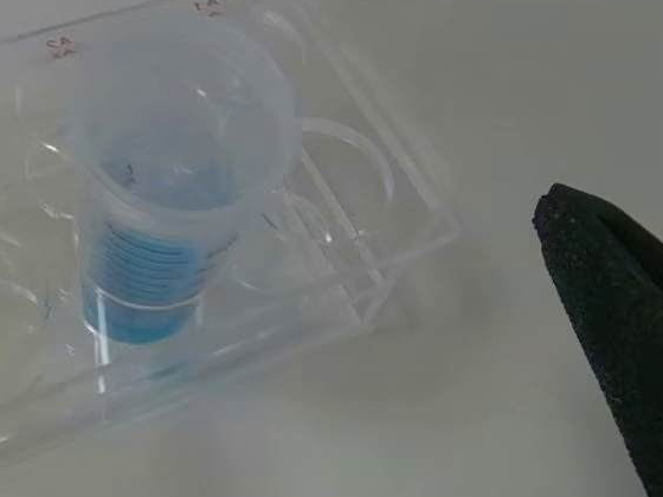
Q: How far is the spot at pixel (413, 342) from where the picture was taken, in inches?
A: 9
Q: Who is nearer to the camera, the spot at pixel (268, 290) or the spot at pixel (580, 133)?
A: spot at pixel (268, 290)
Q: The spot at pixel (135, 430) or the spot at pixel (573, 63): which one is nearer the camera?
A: spot at pixel (135, 430)
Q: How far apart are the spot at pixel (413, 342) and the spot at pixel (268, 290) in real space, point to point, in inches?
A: 2
